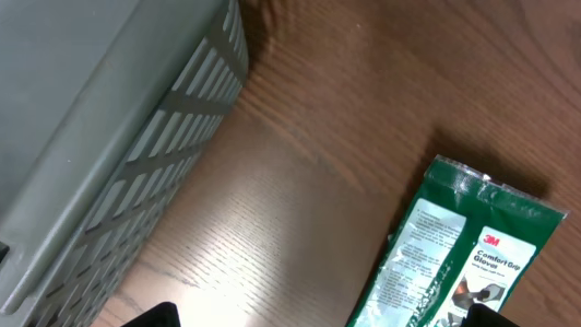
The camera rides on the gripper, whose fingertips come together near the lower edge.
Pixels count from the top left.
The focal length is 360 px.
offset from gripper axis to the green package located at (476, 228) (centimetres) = right: 15.3 / down: 10.5
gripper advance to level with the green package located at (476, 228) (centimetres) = 22.4
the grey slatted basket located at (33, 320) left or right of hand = left
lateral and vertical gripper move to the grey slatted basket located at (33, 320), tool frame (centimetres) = left: 14.0 / down: 5.9
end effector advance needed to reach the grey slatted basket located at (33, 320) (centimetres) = 5.8
